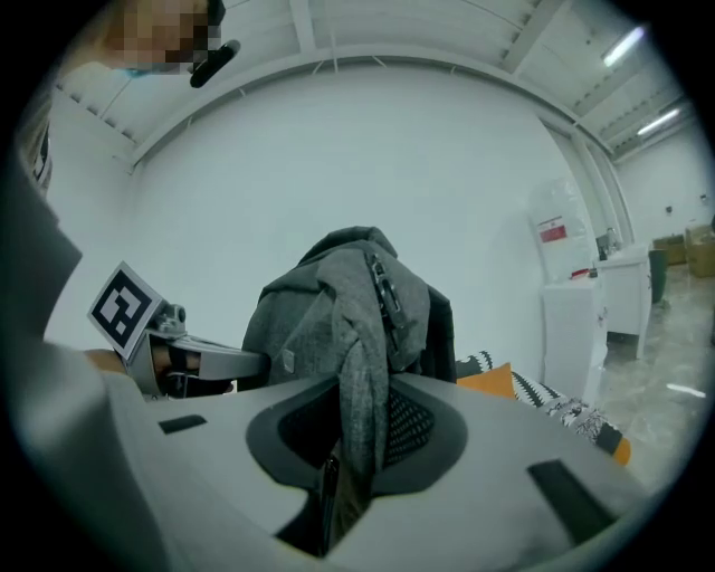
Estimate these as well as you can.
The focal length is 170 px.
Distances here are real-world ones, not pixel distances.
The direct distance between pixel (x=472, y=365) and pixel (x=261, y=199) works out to 1231 mm.
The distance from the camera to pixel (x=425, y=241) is 688 mm.
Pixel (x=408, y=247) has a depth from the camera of 688 mm.
